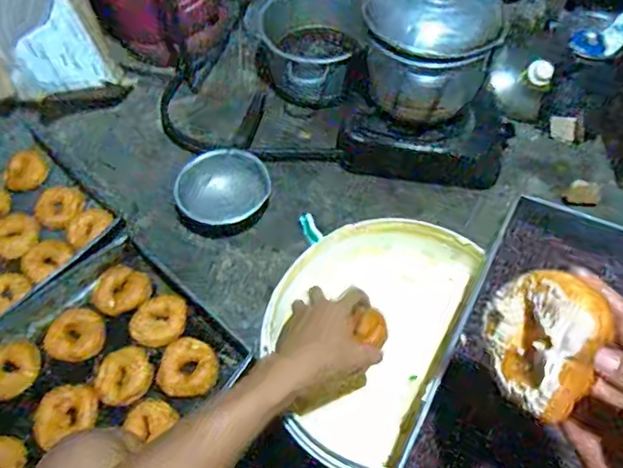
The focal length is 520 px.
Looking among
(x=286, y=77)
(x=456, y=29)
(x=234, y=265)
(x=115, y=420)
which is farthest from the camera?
(x=286, y=77)

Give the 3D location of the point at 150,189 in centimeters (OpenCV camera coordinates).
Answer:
(-36.6, -10.0, 118.3)

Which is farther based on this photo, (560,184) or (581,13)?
(581,13)

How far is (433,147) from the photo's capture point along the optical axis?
1.082m

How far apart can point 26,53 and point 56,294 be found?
0.611m

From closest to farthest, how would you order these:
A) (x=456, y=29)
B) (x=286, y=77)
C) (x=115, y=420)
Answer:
(x=115, y=420) < (x=456, y=29) < (x=286, y=77)

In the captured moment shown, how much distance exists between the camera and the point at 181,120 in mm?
1297

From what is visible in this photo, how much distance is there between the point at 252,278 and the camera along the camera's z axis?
104.5cm

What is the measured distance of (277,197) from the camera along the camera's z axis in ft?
3.622

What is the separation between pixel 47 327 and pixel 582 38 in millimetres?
1359

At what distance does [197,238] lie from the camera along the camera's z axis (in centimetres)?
107.4

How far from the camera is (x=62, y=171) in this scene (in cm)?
111.6

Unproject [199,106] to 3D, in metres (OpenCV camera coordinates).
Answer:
(-0.284, -0.323, 1.323)

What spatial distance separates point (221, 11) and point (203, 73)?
0.558ft

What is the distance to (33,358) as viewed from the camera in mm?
870

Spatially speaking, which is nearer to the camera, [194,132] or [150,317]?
[150,317]

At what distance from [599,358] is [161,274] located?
2.670 feet

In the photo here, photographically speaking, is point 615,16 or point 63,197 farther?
point 615,16

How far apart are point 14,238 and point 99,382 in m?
0.355

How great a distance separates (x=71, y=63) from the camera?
4.013ft

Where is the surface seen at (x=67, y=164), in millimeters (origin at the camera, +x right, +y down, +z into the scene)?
(-534, -151, 1140)

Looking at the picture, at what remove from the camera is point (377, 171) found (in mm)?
1102

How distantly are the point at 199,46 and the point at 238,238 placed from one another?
0.563m
